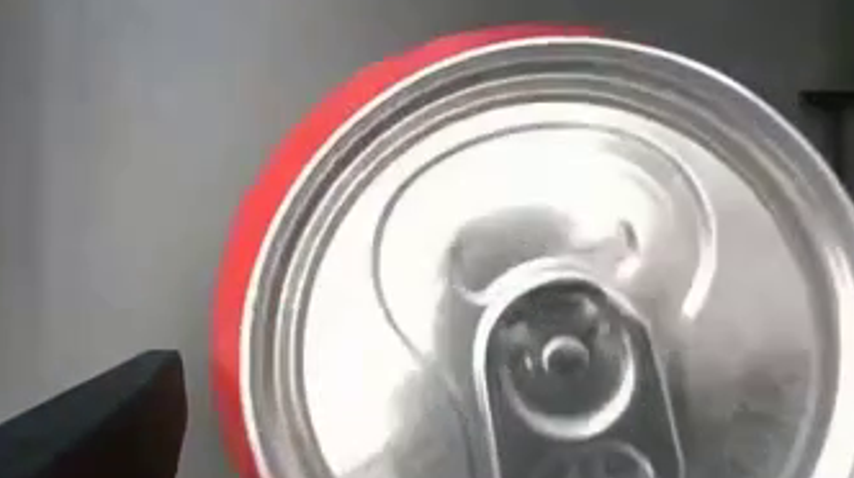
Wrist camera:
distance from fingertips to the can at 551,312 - 4.3 cm
